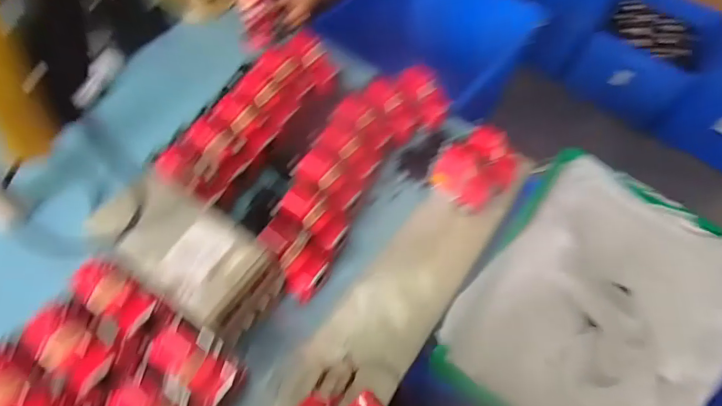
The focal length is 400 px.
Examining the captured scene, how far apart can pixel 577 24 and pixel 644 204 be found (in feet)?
5.635

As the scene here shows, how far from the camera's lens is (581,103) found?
2245 millimetres

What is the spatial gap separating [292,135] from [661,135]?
2143mm

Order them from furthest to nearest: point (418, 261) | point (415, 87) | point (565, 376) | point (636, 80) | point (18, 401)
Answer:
point (636, 80)
point (415, 87)
point (418, 261)
point (565, 376)
point (18, 401)

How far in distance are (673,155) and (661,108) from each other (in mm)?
252

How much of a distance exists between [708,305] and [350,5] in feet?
3.469

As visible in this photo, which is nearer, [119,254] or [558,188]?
[119,254]

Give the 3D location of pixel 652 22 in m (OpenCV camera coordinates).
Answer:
(1.580, -0.974, 2.142)

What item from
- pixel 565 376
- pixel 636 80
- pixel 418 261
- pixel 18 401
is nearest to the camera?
pixel 18 401

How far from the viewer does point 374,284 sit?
0.725 m

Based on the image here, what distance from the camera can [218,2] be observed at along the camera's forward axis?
3.433 feet

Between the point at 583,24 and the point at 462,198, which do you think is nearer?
the point at 462,198

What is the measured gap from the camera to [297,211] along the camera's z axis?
692 mm

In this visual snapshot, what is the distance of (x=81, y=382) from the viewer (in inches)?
21.24

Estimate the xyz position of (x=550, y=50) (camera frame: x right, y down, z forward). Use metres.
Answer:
(1.051, -0.844, 2.203)

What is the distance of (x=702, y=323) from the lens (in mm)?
664

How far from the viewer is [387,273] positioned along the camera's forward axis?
2.418 feet

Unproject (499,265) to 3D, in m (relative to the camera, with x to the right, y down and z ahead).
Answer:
(0.240, 0.108, 0.690)

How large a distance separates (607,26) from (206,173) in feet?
7.253

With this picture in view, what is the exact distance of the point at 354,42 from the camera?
45.35 inches

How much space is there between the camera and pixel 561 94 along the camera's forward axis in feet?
7.469

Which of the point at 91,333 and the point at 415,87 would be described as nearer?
the point at 91,333

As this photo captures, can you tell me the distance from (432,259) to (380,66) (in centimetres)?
69.2
